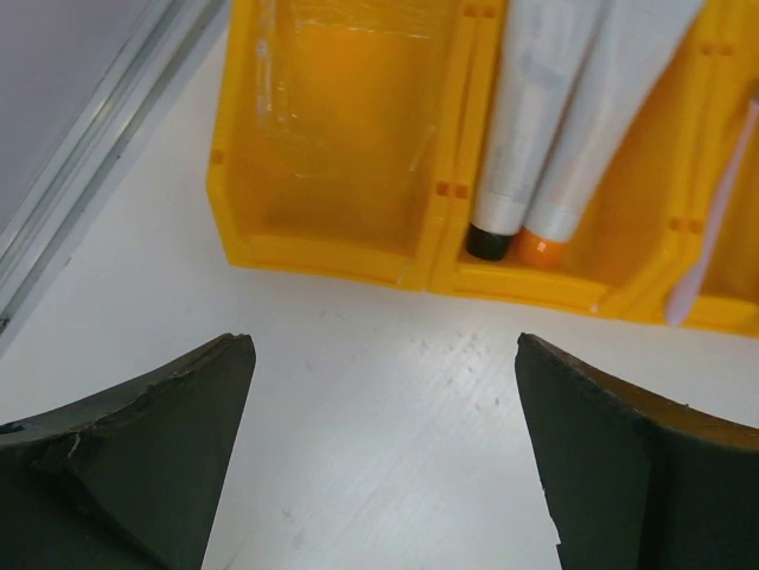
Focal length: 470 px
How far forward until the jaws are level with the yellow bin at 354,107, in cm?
approx. 19.7 cm

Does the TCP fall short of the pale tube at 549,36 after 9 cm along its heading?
yes

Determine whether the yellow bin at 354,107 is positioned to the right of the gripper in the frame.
no

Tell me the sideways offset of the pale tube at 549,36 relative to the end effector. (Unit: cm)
8.4 cm right

